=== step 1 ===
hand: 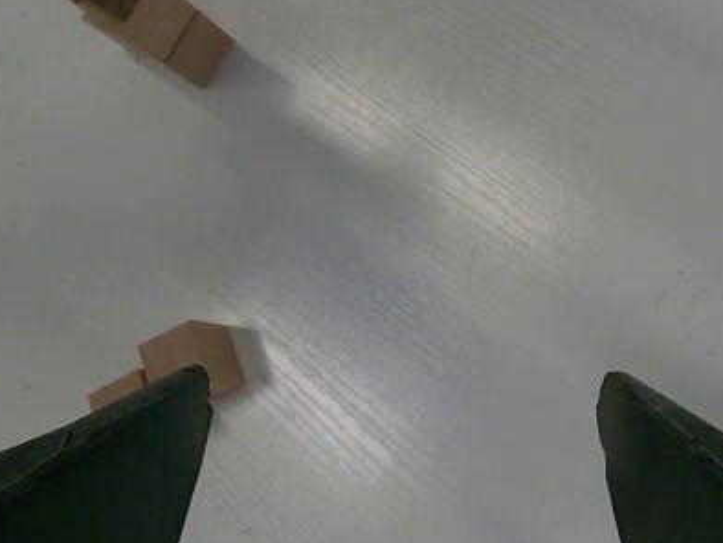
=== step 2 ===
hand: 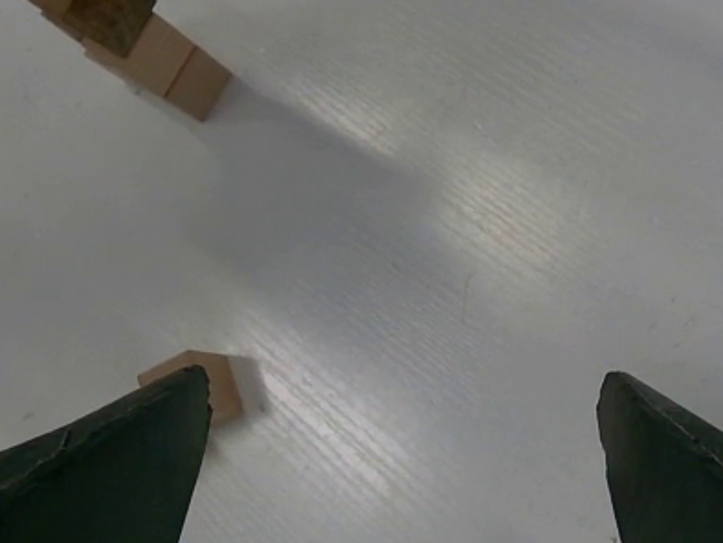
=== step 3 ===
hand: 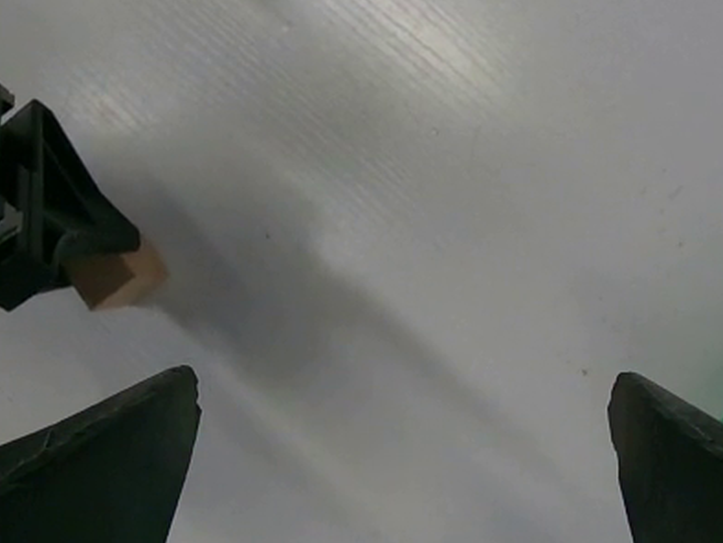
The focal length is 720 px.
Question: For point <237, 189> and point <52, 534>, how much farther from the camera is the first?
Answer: Around 262 mm deeper.

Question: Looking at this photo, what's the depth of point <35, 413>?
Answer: I'd say 395 mm.

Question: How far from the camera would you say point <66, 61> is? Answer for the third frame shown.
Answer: Roughly 380 mm.

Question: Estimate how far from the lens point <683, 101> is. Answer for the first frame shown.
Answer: Roughly 282 mm from the viewpoint.

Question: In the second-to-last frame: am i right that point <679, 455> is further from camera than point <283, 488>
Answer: Nope

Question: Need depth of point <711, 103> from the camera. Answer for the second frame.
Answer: Depth: 283 mm.

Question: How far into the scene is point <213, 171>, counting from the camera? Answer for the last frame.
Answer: About 362 mm.

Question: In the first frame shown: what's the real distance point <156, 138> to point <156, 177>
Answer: Best guess: 20 mm.

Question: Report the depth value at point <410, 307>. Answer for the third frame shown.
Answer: Roughly 340 mm.

